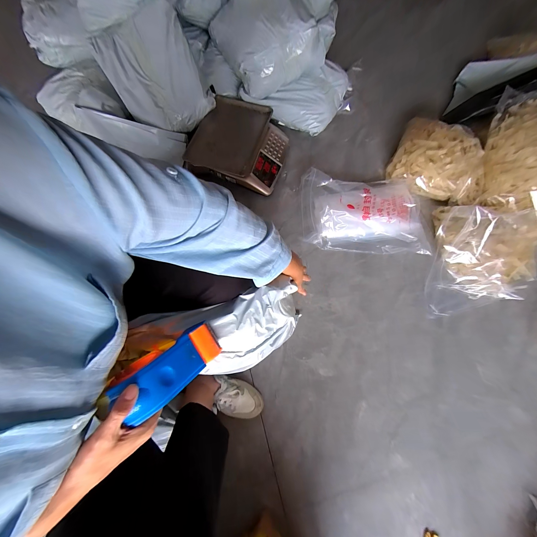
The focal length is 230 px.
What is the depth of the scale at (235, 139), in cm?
89.4
